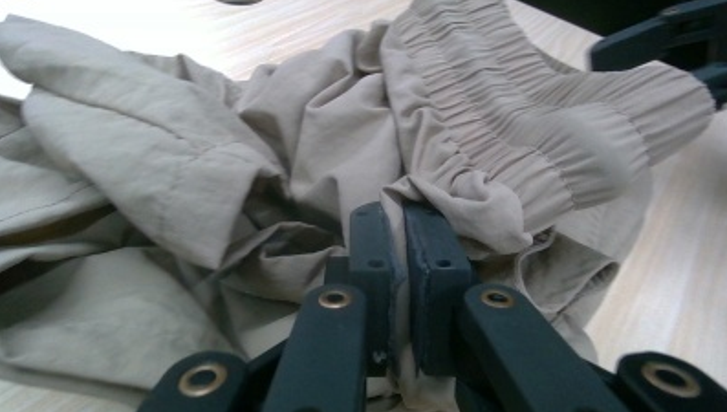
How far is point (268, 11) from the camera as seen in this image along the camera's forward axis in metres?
0.354

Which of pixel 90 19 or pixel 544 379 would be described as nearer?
pixel 544 379

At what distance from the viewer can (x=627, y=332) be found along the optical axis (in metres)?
0.194

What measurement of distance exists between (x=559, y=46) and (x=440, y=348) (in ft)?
1.305

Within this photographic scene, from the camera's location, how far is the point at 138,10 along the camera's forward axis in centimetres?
32.7

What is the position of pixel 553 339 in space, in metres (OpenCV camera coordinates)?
(0.029, 0.020, 0.061)

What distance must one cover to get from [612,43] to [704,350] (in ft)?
0.558

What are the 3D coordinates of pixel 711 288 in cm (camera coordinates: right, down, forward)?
(19.1, 4.5, 22.0)

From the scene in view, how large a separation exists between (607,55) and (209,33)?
283 mm

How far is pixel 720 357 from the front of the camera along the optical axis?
0.193 metres

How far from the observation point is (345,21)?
362 mm

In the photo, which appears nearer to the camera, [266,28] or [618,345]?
[618,345]

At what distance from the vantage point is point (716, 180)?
28.6 centimetres

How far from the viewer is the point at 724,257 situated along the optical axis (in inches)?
9.33

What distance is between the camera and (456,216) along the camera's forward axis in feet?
0.356

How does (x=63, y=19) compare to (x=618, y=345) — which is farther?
(x=63, y=19)

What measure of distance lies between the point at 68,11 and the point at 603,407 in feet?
1.356

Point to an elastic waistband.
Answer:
(506, 119)
